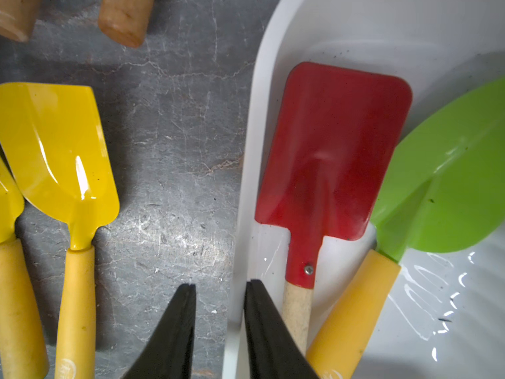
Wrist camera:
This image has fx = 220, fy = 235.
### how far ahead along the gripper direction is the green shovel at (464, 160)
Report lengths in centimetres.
Close to 4.9 centimetres.

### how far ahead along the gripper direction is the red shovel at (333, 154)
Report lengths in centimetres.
Close to 5.5 centimetres.

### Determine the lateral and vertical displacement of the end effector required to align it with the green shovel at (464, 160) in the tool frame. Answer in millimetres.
Move the gripper 131 millimetres right and 40 millimetres up.

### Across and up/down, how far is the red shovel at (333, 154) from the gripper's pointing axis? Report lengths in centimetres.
The sideways and vertical offset from the gripper's axis to the red shovel at (333, 154) is 6.3 centimetres right and 4.1 centimetres up.

